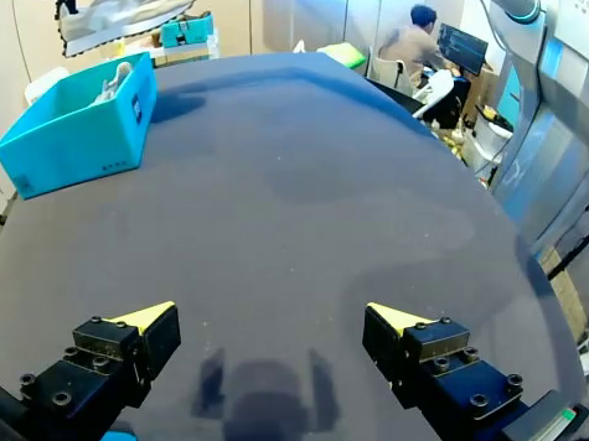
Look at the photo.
point column 300, row 118 or point column 242, row 150 in front = point column 242, row 150
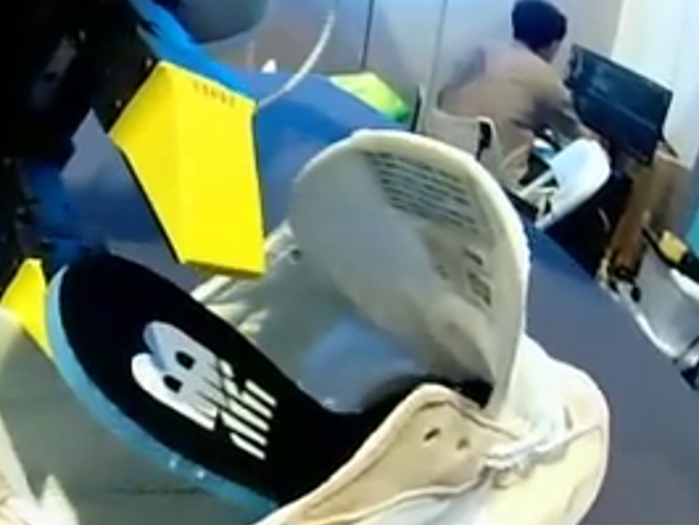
point column 534, row 106 or point column 259, row 296 in front = point column 259, row 296
